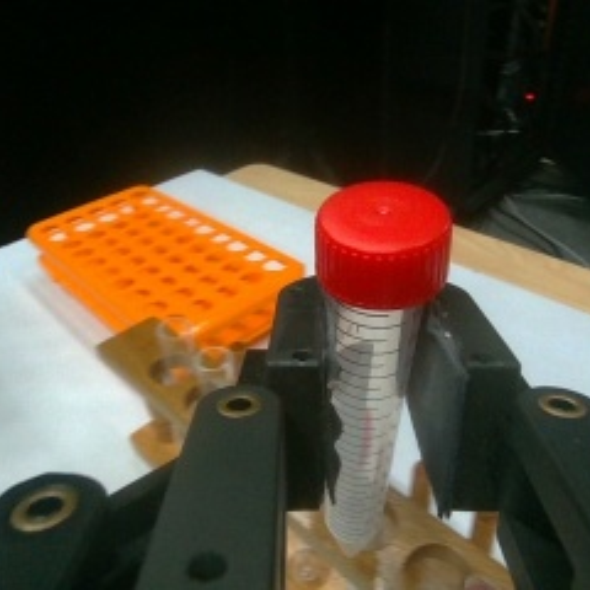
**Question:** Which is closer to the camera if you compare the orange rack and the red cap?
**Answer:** the red cap

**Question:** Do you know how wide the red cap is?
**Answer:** 0.7 inches

